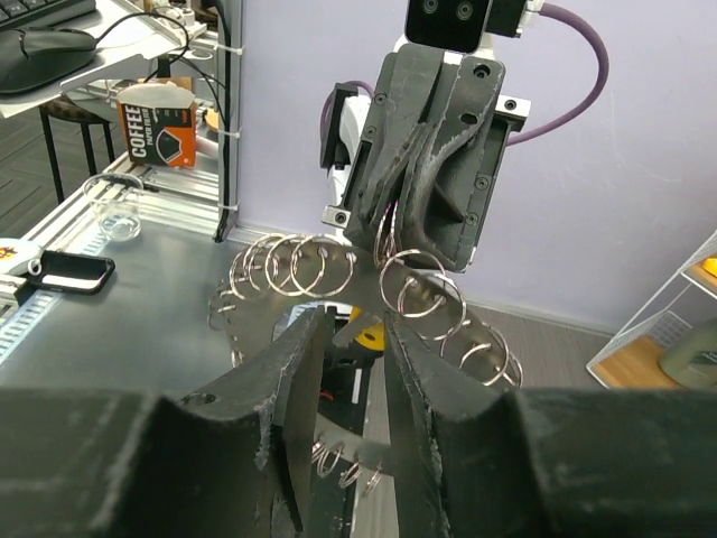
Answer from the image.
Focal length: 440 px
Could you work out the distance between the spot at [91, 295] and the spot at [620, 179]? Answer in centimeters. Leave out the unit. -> 85.4
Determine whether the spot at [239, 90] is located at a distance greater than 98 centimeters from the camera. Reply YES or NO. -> NO.
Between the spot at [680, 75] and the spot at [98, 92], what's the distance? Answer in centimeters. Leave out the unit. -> 125.4
